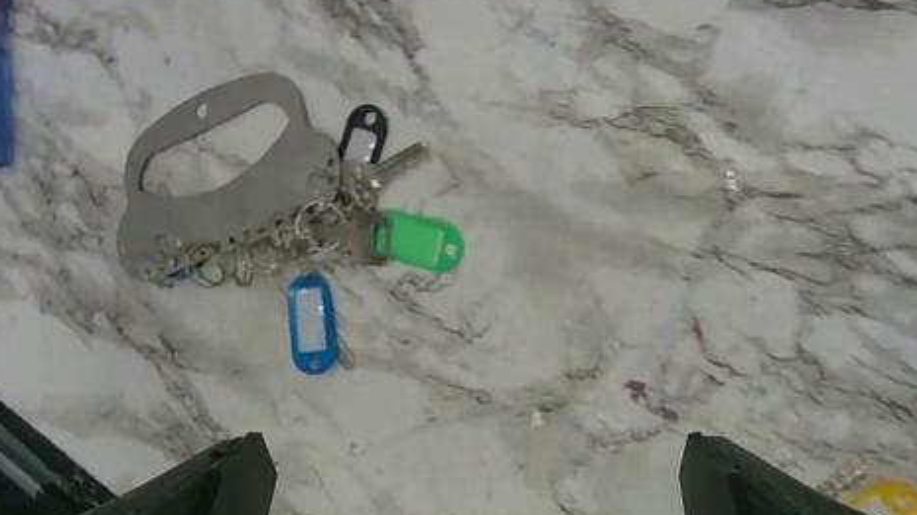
[INFO] the green tag at <419, 241> width estimate: 2 cm
[INFO] the green tag at <419, 241> vs the yellow-tagged key at <900, 498> farther: the green tag
[INFO] the blue-tagged key at <312, 316> depth estimate: 37 cm
